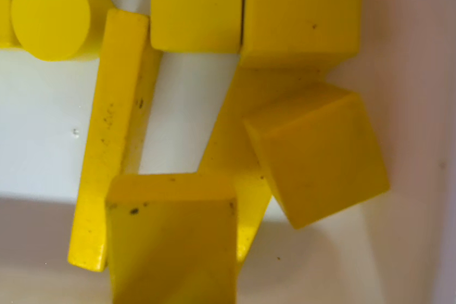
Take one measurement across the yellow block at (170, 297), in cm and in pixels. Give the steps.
Physical size ≈ 3.0 cm
Edge pixels: (112, 299), (235, 296)
Size in the image = sqrt((235 - 112)^2 + (299 - 296)^2) = 123 px
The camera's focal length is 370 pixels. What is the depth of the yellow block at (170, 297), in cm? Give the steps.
Distance = focal length * physical size / size in the image = 370 * 3.0 / 123 = 9.0 cm
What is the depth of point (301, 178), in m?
0.107
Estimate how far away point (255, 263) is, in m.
0.157
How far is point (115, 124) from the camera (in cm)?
13.3
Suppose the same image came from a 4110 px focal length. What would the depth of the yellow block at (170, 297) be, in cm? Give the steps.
Distance = focal length * physical size / size in the image = 4110 * 3.0 / 123 = 100.2 cm
